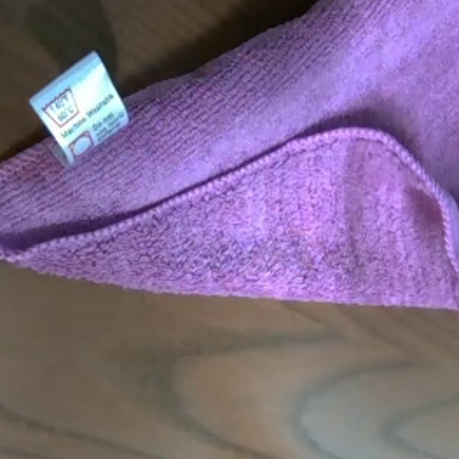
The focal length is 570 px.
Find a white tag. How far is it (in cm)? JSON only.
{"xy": [77, 103], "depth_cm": 14.1}
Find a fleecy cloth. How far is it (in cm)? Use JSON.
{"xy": [411, 156], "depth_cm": 22.9}
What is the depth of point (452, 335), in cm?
33.2
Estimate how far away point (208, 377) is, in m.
0.25
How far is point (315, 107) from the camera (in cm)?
19.9
